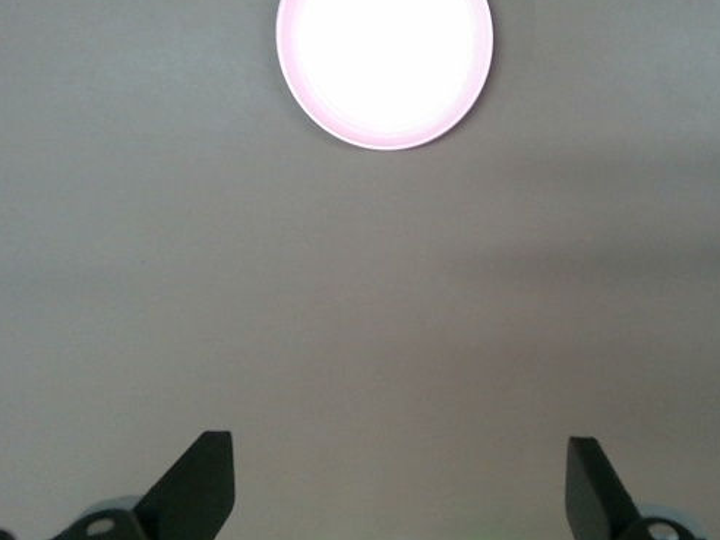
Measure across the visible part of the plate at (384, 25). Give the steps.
Physical size ≈ 19.9 cm
Opposite edges: (275, 35), (492, 35)
Size in the image = 492 - 275 = 217 px
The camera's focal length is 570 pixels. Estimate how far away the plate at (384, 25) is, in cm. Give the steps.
Depth = focal length · physical size / size in the image = 570 · 19.9 / 217 = 52.3 cm
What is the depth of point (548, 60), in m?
0.55
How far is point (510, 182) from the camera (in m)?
0.58
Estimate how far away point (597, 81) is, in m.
0.56
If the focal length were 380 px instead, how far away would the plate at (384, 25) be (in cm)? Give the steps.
Depth = focal length · physical size / size in the image = 380 · 19.9 / 217 = 34.8 cm
